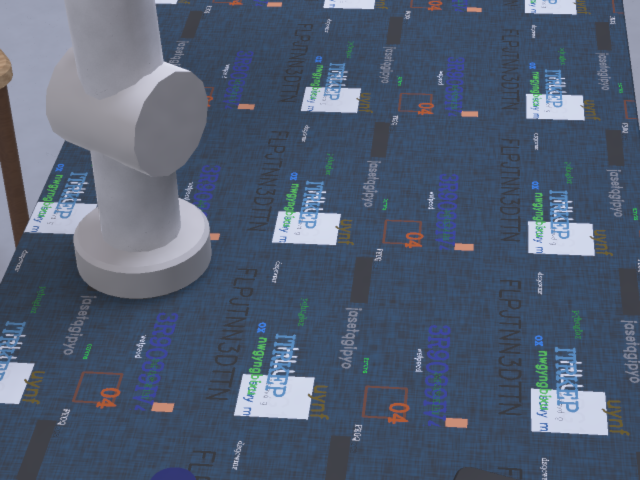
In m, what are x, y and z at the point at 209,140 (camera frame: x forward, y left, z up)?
(1.504, 0.111, 0.100)

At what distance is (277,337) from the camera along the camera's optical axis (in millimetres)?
1250

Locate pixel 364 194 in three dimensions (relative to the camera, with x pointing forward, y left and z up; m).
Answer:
(1.419, -0.042, 0.043)

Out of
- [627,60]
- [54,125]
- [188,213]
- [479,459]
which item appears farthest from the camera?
[627,60]

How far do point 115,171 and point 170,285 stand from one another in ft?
0.374

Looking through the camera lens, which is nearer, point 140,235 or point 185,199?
point 140,235

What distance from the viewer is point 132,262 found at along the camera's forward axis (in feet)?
4.204

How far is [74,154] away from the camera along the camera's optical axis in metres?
1.488

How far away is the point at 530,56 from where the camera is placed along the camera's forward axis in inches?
64.06

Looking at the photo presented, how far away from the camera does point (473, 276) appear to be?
131.1cm

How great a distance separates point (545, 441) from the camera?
114.2cm

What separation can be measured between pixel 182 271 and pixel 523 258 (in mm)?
302

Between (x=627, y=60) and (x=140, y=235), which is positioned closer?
(x=140, y=235)

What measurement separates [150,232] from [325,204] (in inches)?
7.72

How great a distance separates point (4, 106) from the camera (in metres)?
2.128

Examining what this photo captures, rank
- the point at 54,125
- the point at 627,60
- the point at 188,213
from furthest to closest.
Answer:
1. the point at 627,60
2. the point at 188,213
3. the point at 54,125

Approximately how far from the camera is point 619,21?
66.43 inches

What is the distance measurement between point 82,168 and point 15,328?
0.248 metres

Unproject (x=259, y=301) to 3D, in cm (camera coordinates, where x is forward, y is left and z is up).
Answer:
(129.0, 5.2, -5.3)

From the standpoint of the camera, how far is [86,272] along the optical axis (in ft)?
4.269

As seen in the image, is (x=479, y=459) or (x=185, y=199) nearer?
(x=479, y=459)

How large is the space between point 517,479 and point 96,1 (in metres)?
0.480

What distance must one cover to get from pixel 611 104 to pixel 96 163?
1.868 ft
